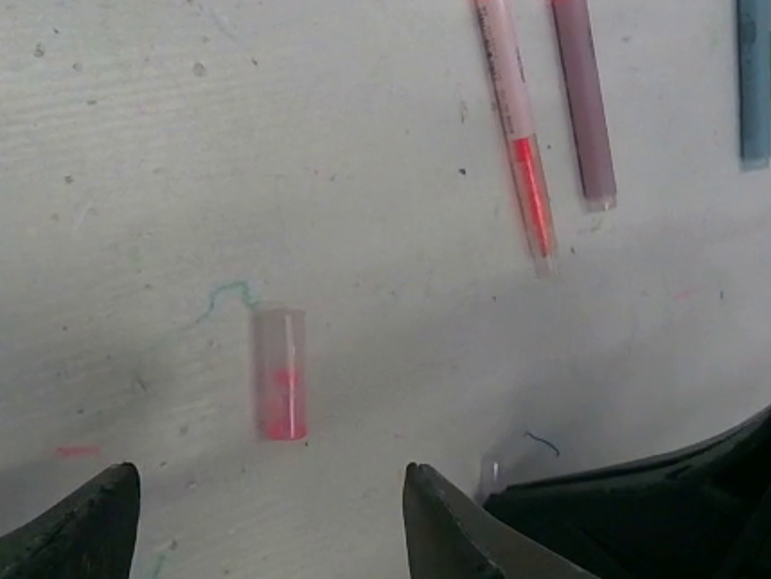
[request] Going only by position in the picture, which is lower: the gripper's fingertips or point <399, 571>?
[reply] Point <399, 571> is lower in the picture.
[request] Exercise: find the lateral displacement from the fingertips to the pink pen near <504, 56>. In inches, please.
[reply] Looks like 2.9in right.
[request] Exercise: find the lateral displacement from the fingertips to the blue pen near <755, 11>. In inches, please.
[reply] Looks like 8.2in right.
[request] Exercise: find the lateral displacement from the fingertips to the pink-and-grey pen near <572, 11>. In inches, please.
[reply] Looks like 4.1in right.
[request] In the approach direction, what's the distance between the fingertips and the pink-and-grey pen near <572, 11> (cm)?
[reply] About 18.1cm.
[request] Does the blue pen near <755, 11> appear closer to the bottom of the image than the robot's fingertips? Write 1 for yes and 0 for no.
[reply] 0.
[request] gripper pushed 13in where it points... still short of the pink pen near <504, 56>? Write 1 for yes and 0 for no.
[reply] 0
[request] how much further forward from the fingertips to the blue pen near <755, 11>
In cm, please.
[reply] 24.3cm along the approach axis.
